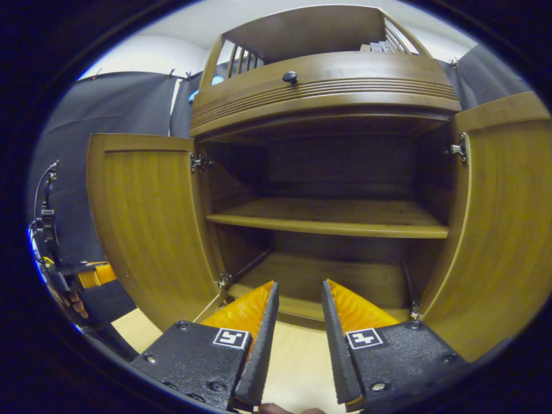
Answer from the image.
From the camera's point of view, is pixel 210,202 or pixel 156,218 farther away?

pixel 210,202

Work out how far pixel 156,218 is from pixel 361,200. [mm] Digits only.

524

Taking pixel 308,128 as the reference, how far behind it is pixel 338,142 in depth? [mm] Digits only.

142

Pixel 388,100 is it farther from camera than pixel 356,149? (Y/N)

N

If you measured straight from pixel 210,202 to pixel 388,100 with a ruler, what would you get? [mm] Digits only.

459

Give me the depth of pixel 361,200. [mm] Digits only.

488

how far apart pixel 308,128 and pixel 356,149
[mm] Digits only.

213

